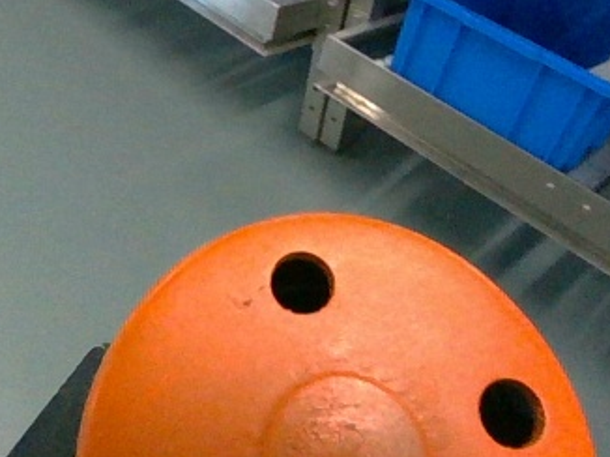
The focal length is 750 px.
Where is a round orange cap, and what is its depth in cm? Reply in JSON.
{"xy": [339, 439], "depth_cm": 6.5}
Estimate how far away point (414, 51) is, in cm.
122.5
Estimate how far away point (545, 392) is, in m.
0.07
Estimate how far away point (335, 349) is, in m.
0.07
